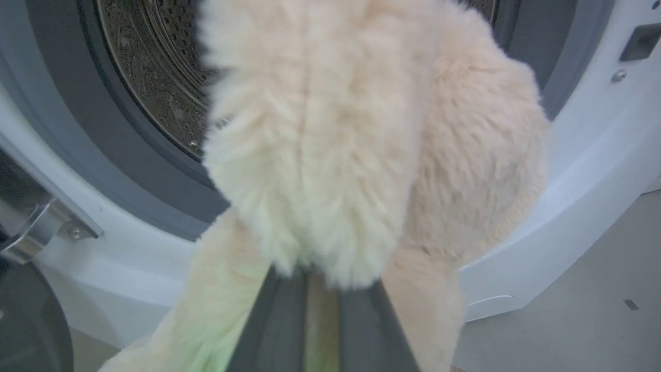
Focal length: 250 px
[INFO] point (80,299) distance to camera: 0.223 m
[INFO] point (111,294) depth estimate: 0.224 m
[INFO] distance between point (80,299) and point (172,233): 0.124 m
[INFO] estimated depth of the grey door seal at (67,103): 0.127 m
